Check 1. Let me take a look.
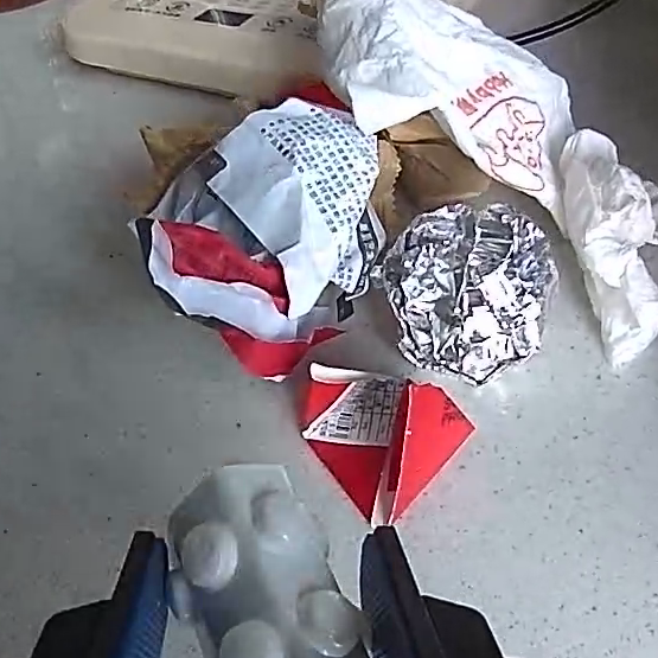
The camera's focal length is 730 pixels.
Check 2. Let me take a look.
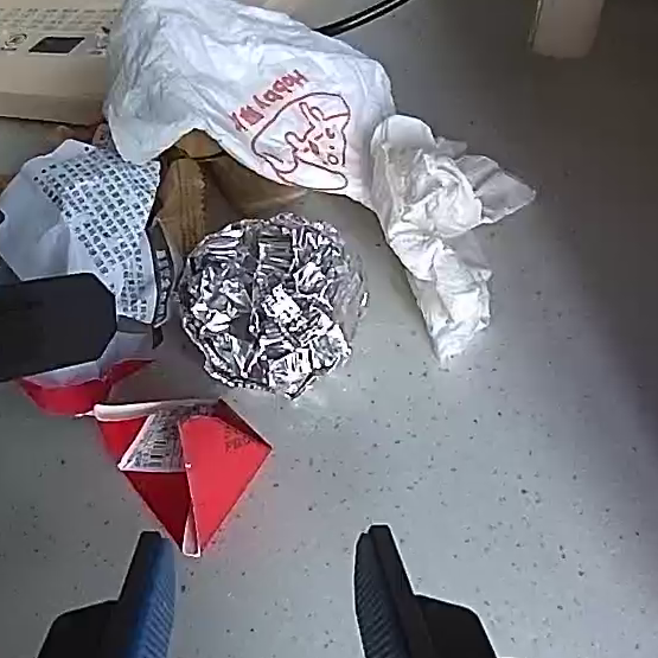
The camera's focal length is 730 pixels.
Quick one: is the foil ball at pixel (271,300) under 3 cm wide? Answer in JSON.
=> {"value": false}
